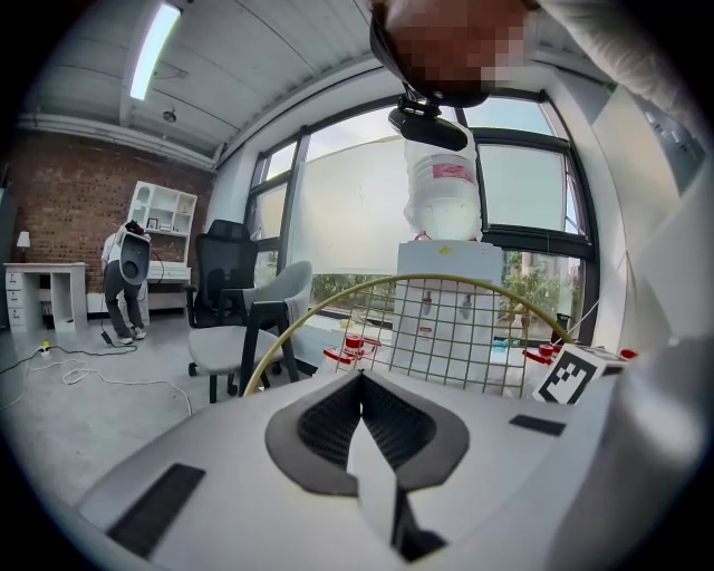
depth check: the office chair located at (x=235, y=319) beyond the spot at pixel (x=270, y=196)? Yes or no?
No.
